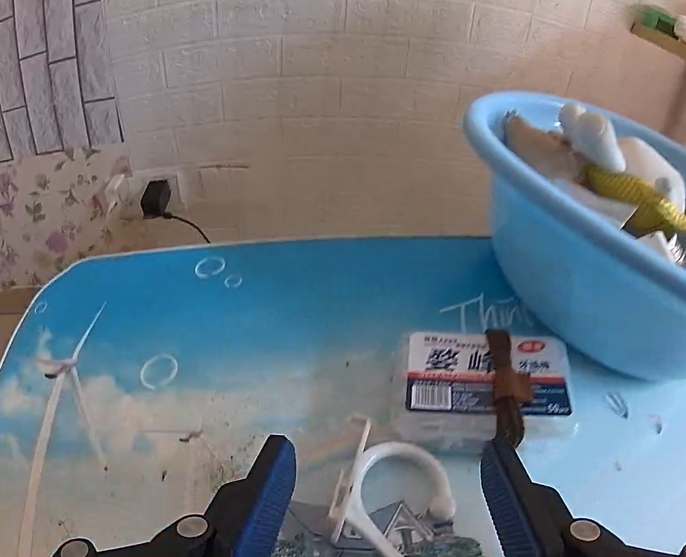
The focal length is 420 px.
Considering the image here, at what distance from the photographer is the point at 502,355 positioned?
0.17 metres

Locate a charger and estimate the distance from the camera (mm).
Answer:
[154, 200], 708 mm

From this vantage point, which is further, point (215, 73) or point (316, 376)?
point (215, 73)

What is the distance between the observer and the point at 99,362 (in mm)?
202

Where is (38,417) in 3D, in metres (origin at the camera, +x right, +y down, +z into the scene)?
(-0.166, 0.066, 0.174)

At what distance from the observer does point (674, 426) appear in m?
0.17

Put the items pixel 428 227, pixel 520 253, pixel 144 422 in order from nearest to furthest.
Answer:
1. pixel 144 422
2. pixel 520 253
3. pixel 428 227

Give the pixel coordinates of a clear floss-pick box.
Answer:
(484, 388)

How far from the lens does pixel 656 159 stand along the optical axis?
206 millimetres

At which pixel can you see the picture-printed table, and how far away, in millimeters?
[176,357], 207 millimeters

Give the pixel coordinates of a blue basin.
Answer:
(624,281)

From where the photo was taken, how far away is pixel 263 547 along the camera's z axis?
78 millimetres

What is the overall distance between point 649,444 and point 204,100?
0.74 m

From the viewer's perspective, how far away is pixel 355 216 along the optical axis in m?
0.82

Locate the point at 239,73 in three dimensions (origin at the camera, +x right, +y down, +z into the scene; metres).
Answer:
(-0.174, -0.339, 0.624)

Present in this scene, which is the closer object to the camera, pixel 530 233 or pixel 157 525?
pixel 157 525

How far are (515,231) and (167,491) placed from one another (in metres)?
0.21

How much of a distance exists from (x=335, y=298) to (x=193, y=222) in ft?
2.18

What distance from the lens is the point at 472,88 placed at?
2.108 feet

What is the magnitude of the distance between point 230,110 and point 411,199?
0.38m

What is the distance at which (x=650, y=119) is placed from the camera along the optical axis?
0.64 m
